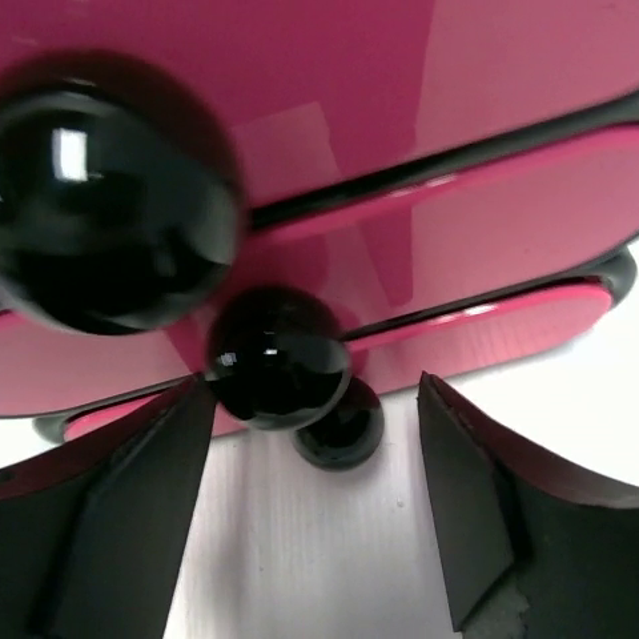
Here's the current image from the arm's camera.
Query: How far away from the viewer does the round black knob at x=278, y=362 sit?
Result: 10.0 cm
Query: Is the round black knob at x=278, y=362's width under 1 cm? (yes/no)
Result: No
